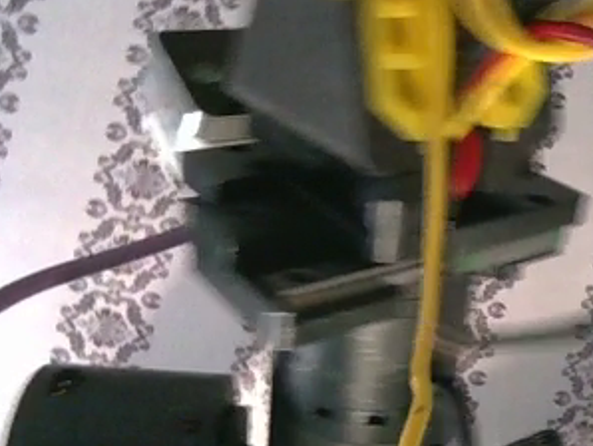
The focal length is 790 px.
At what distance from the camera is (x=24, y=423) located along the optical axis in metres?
0.229

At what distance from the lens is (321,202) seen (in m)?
0.188

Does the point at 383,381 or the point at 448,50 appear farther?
the point at 383,381

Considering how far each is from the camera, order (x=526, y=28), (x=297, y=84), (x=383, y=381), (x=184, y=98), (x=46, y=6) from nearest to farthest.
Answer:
(x=526, y=28) < (x=297, y=84) < (x=383, y=381) < (x=184, y=98) < (x=46, y=6)

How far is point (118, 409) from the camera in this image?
234 millimetres

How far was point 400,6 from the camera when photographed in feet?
0.539

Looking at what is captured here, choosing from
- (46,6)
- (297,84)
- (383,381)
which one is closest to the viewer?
(297,84)

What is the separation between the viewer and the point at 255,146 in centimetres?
21.4

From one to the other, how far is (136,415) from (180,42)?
0.371 feet

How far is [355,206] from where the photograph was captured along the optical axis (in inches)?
7.09

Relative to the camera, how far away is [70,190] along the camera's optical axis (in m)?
0.623

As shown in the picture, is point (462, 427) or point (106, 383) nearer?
point (462, 427)

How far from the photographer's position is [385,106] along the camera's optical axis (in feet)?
0.535

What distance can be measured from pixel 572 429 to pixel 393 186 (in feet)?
1.805

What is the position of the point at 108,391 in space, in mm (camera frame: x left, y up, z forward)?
(54, -49, 238)

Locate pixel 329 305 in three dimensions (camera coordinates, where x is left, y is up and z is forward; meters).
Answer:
(-0.008, -0.018, 0.172)

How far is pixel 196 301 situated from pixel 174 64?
1.322ft

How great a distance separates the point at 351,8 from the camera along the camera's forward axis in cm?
15.9

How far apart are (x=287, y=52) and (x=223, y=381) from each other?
0.114m

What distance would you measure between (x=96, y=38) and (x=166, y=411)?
43.7 centimetres

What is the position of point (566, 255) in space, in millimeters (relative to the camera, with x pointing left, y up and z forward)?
(-224, -27, 628)

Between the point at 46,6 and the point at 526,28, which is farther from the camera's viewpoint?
the point at 46,6

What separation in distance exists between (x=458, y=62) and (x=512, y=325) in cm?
49.7
